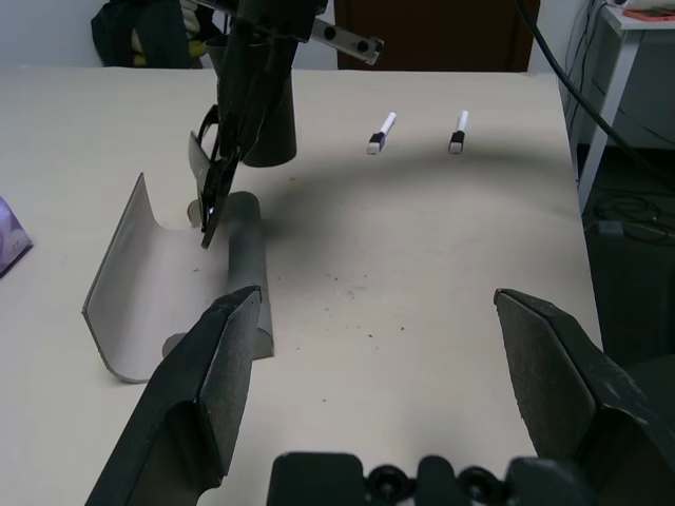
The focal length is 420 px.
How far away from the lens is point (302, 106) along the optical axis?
0.57 m

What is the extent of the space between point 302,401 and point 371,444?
0.129 ft

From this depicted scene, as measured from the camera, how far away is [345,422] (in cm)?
18.7

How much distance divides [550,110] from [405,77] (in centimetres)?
24.8

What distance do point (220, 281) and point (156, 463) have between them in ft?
0.71

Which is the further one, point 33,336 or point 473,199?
point 473,199

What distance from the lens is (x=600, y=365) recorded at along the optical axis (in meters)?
0.08

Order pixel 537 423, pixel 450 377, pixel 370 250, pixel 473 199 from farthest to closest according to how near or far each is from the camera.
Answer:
1. pixel 473 199
2. pixel 370 250
3. pixel 450 377
4. pixel 537 423

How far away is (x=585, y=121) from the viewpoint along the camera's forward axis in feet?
5.52

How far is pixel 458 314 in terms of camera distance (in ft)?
0.77

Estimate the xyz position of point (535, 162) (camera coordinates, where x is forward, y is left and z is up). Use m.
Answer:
(0.379, -0.182, 0.083)

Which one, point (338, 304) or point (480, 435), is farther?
point (338, 304)

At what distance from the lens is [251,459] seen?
17.6 centimetres

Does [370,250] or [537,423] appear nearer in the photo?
[537,423]

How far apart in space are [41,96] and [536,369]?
0.93m

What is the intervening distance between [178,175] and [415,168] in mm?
236

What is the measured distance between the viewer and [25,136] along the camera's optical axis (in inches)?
21.96

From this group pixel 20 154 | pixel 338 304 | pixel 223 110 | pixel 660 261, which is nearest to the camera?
pixel 223 110

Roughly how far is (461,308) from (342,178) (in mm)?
189

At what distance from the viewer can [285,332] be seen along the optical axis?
236 millimetres

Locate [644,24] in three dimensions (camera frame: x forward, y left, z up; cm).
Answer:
(95.0, -70.9, 52.7)

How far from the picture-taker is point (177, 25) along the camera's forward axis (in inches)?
58.68

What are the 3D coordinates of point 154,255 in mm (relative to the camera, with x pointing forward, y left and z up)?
(299, 133, -2)
